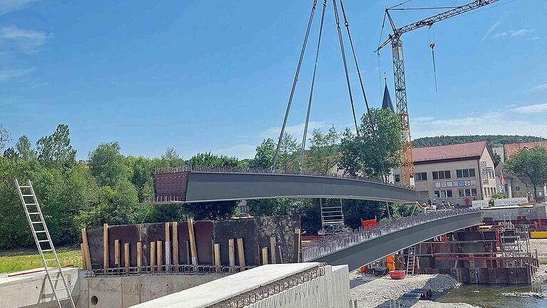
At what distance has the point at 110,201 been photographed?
186ft

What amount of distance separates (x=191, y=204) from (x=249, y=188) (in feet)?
100

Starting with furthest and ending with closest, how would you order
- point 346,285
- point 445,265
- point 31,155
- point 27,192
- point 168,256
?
point 31,155 → point 27,192 → point 445,265 → point 168,256 → point 346,285

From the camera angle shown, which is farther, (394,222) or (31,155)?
(31,155)

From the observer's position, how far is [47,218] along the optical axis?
56.3 metres

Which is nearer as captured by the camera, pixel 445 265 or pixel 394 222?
pixel 394 222

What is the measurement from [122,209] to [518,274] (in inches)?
1688

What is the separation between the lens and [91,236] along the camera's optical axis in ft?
69.3

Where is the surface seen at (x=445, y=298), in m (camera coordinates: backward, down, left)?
(-33.81, 10.63, -12.68)

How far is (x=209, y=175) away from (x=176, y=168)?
144cm

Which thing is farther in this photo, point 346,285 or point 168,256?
point 168,256

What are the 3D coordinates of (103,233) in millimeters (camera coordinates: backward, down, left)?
(-20906, 3620, 7744)

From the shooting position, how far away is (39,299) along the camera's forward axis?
19.2 metres

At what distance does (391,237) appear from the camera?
2559 cm

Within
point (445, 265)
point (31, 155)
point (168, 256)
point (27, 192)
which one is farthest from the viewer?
point (31, 155)

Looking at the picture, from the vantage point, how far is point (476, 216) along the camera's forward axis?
4422 centimetres

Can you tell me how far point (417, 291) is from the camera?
34219 millimetres

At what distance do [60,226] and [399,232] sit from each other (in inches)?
1776

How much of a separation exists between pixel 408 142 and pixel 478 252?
105 feet

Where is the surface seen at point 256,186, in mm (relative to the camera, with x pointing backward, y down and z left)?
(-22391, 1582, 852)

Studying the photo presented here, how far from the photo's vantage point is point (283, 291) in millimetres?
11367

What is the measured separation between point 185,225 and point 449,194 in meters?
66.7

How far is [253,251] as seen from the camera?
17.0 metres
